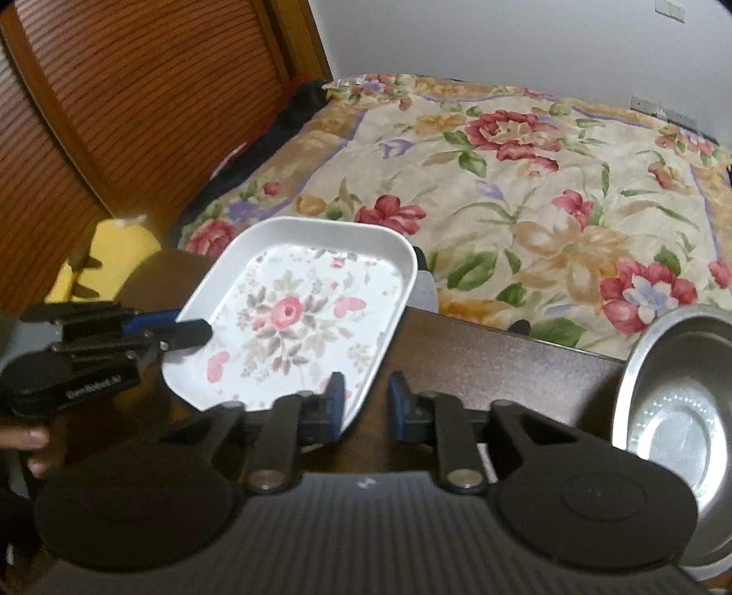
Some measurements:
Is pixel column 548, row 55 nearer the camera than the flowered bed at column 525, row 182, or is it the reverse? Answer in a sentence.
Pretty sure it's the flowered bed at column 525, row 182.

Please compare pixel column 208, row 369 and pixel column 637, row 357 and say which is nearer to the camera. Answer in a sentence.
Pixel column 637, row 357 is nearer the lens.

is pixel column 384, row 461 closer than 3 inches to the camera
No.

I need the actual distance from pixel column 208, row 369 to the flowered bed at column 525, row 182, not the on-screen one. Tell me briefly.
~25.7 inches

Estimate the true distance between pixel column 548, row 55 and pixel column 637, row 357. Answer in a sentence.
The distance is about 68.3 inches.

